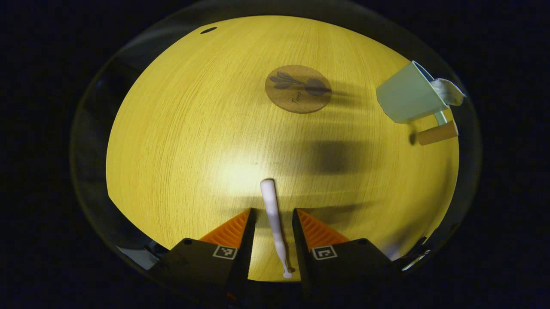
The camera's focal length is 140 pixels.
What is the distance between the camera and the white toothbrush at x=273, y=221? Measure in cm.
14.0 cm.
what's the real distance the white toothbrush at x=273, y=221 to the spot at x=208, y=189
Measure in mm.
91 mm
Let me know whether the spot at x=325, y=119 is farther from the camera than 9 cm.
yep
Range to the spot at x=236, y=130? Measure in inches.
That's 6.2 in.
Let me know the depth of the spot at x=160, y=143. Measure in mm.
It's roughly 155 mm from the lens.
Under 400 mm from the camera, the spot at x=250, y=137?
yep
